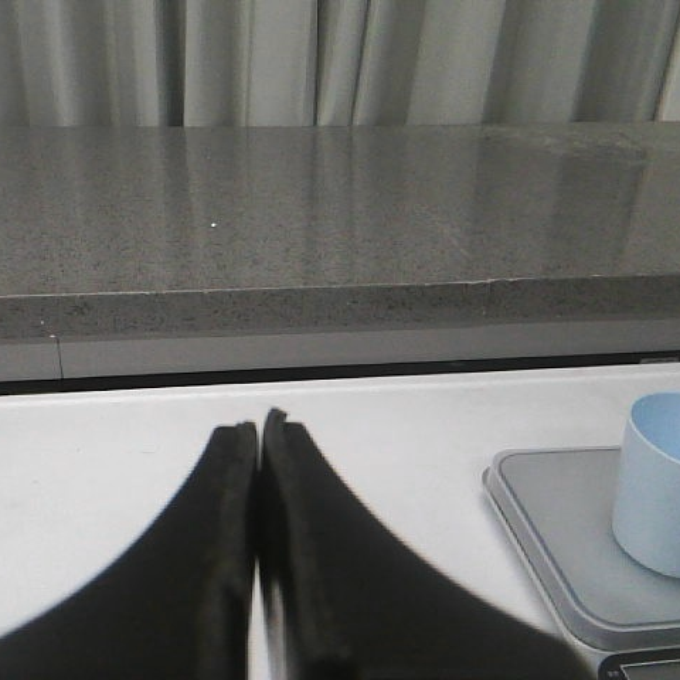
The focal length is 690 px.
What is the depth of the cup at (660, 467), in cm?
38.3
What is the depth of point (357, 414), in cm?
58.7
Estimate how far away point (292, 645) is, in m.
0.07
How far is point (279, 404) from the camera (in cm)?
59.8
